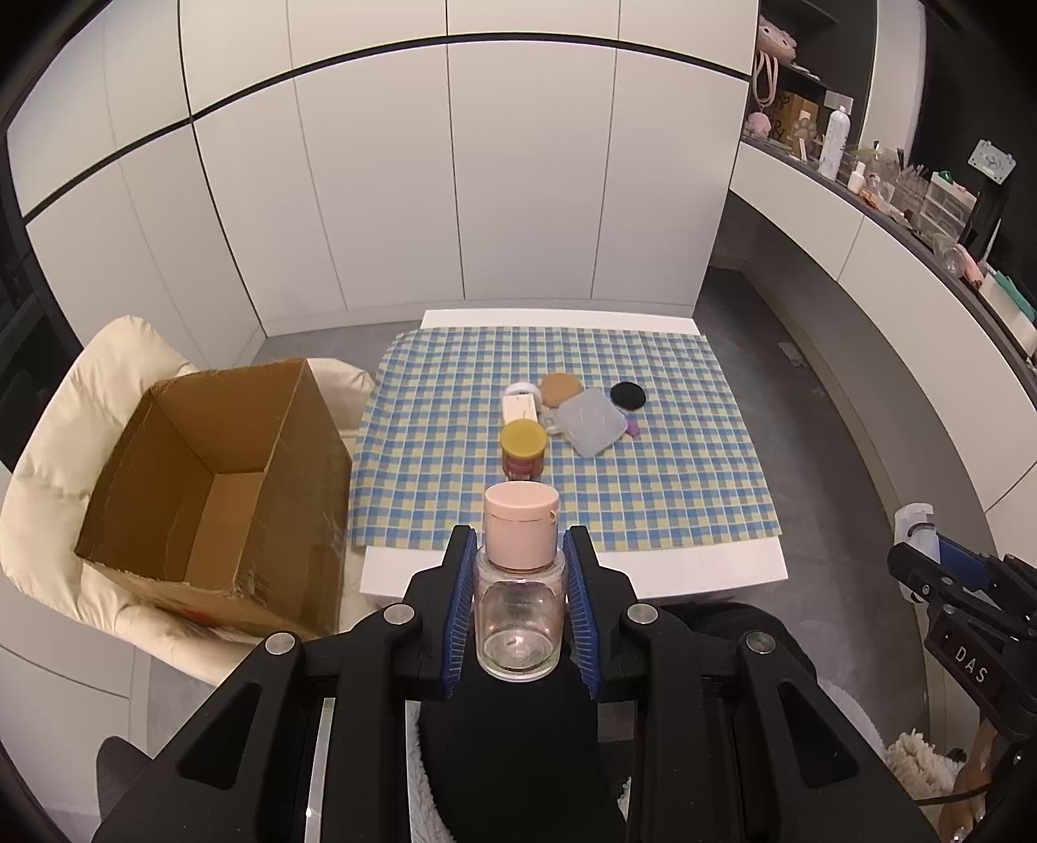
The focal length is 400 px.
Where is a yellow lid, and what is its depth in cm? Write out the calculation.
Pixel: (524, 440)
Endpoints: (500, 439), (547, 439)
Size in the image = 547 − 500 = 47 px
Real size ≈ 5.8 cm
Distance = focal length × real size ÷ size in the image = 400 × 5.8 ÷ 47 = 49.4 cm
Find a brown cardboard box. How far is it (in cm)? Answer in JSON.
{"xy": [221, 496], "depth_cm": 52.4}
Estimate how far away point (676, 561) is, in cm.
44.5
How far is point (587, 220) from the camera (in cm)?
116.0
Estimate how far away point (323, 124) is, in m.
0.817
